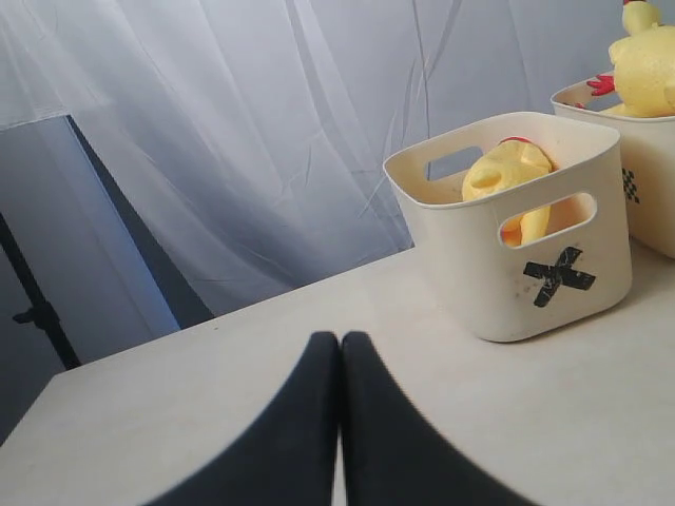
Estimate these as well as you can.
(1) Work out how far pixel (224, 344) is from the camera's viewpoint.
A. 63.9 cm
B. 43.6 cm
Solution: A
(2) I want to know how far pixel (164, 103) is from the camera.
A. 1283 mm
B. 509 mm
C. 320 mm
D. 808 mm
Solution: D
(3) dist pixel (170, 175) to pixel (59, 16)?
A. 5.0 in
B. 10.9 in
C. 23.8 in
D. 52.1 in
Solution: B
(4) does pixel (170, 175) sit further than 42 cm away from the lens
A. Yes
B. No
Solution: A
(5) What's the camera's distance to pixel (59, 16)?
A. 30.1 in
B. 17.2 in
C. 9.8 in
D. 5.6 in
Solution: A
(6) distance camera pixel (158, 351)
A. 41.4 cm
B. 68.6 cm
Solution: B
